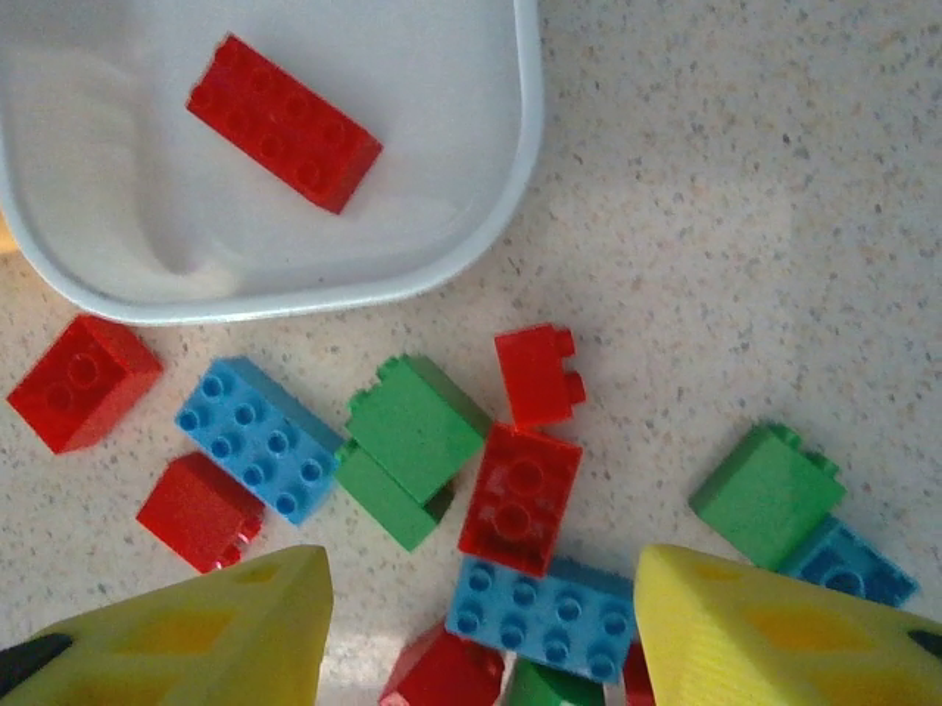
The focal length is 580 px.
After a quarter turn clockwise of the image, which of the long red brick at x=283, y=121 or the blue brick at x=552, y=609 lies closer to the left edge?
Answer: the blue brick
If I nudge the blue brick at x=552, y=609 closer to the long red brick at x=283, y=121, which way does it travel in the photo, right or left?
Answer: left
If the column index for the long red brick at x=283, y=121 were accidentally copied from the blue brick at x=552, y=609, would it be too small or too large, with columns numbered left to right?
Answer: too large
